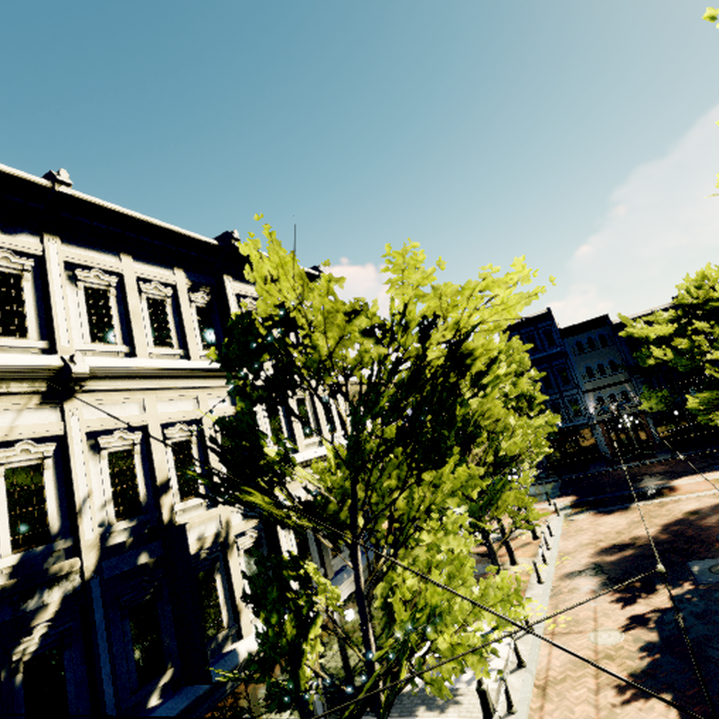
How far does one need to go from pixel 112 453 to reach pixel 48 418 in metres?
1.49

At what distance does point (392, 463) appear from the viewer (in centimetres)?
1067

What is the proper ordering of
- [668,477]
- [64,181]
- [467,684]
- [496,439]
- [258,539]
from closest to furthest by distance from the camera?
[64,181] → [258,539] → [467,684] → [496,439] → [668,477]

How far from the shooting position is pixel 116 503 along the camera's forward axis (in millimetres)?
9375

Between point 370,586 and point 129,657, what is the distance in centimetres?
464

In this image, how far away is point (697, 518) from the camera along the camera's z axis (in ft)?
70.8

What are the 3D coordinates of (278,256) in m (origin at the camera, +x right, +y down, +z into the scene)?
(-1.49, -1.91, 8.19)

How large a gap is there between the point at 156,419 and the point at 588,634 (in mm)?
14358

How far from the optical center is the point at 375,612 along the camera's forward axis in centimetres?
1570

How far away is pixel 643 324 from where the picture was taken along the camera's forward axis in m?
37.3

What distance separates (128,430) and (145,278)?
3.96 metres

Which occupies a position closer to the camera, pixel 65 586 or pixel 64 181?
pixel 65 586

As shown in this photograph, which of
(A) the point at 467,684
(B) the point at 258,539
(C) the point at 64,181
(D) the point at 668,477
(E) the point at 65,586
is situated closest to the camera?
(E) the point at 65,586

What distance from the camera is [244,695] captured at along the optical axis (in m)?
10.7

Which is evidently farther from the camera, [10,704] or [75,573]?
[75,573]

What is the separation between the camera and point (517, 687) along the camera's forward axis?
42.1ft

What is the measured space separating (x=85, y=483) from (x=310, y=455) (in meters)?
6.86

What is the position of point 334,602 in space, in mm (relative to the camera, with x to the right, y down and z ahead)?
(-570, 5501, 10697)

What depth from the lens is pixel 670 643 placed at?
1309cm

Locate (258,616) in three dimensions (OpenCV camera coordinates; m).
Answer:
(-2.33, 5.86, 10.78)

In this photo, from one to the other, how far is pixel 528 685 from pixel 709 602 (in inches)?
263

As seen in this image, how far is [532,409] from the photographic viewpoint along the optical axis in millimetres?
25522
